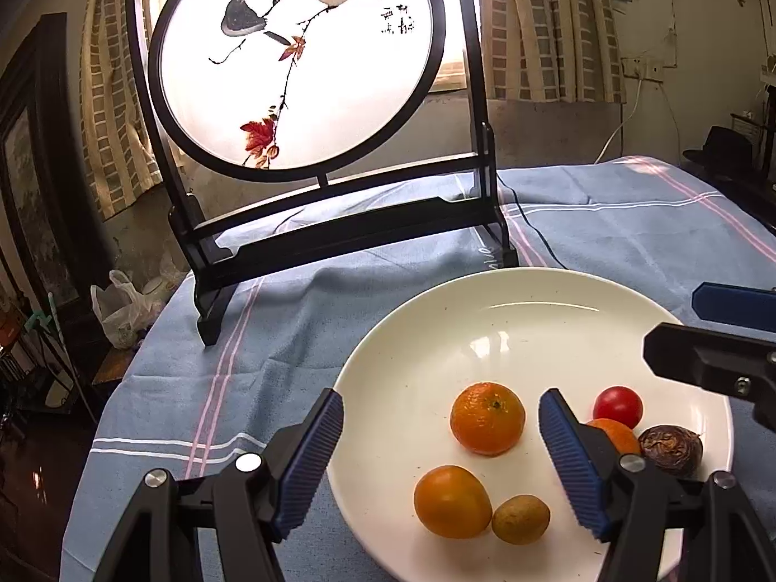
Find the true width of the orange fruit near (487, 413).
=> 4.2 cm
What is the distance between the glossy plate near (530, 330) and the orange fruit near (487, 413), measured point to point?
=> 10.6 cm
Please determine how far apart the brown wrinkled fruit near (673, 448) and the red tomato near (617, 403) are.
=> 4.5 cm
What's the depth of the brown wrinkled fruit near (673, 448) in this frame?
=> 14.4 cm
